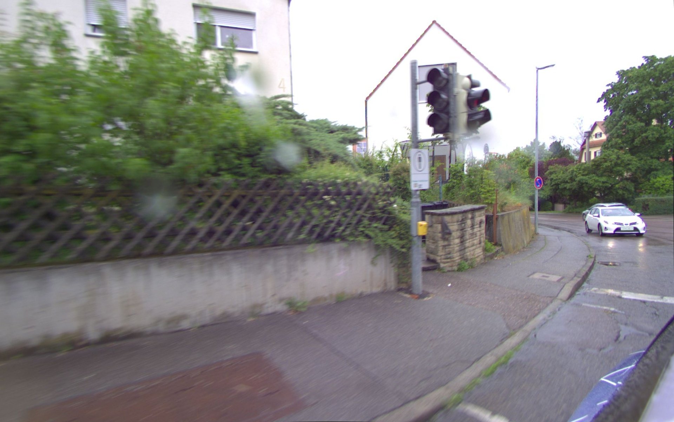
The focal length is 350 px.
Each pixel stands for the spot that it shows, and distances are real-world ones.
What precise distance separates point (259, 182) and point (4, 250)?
8.54ft

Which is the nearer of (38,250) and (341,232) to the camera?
(38,250)

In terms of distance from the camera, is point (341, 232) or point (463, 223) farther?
point (463, 223)

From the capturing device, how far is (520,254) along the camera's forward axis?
10.2m

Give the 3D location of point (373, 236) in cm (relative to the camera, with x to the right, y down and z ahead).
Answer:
(59, 41, 501)

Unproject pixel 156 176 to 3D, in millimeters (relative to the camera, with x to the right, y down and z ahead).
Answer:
(-1744, -286, 3442)

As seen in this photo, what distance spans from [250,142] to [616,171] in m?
42.2

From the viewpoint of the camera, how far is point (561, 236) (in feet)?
52.2

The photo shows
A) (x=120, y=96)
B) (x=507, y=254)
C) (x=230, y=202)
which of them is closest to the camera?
(x=120, y=96)

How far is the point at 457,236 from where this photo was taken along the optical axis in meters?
7.30

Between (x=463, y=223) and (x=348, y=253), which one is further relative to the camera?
(x=463, y=223)

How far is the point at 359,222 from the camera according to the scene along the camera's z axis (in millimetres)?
5084

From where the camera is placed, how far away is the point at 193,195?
146 inches

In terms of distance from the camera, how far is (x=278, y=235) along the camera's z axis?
429 cm

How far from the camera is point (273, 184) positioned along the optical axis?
4.32 meters

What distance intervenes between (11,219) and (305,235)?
2.99 meters

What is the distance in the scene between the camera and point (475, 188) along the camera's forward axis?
37.6 ft

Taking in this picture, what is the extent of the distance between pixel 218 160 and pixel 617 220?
798 inches

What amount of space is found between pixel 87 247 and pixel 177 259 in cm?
88

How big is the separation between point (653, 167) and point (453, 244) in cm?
4172

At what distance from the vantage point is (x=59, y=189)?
314 cm

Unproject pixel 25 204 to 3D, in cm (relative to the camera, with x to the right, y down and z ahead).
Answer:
(-296, -3, 337)

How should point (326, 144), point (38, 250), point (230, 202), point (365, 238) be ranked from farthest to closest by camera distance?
point (326, 144) > point (365, 238) > point (230, 202) > point (38, 250)
